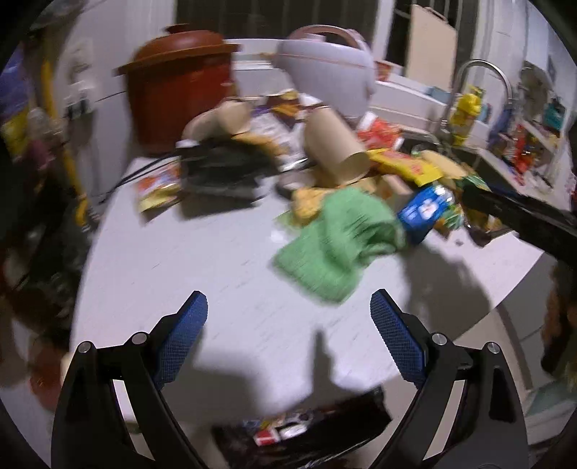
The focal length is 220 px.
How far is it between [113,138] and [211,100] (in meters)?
0.382

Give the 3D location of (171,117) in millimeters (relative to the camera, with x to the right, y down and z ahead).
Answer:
(-182, -181, 271)

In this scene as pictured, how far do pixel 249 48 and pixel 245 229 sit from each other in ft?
1.796

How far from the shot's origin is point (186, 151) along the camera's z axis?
0.750ft

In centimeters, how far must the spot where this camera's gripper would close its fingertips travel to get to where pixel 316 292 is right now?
6.1

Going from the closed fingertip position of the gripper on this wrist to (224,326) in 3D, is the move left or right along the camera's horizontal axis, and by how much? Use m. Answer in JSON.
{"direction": "left", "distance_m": 0.052}

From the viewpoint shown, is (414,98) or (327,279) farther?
(414,98)

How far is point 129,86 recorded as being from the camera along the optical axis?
0.217m

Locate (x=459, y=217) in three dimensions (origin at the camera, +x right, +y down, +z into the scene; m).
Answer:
(0.241, -0.024, 0.248)

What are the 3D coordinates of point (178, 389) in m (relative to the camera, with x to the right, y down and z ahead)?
(-0.082, 0.114, 0.119)

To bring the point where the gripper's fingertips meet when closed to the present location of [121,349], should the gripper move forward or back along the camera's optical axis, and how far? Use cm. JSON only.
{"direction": "back", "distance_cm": 7.5}

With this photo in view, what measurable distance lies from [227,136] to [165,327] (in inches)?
9.79

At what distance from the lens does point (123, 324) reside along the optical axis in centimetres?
14.2

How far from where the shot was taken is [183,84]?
0.787 feet

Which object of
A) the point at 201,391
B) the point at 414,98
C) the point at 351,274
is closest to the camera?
the point at 201,391

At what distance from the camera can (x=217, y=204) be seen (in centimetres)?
25.2

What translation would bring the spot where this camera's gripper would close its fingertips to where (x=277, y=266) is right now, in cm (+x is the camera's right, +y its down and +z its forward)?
(-1.1, -0.5, 7.2)

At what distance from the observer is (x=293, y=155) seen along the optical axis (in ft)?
0.955

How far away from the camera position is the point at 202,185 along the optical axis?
0.212m

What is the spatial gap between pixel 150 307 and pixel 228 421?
11.5cm

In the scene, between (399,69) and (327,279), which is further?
(399,69)

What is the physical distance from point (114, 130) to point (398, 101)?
2.731 feet

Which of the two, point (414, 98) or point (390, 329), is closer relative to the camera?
point (390, 329)

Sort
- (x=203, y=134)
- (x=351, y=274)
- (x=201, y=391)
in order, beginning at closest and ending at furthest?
(x=201, y=391), (x=351, y=274), (x=203, y=134)

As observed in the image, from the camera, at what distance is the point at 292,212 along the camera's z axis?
24.1 cm

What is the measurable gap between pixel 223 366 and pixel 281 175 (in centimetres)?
22.5

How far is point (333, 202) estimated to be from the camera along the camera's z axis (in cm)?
19.6
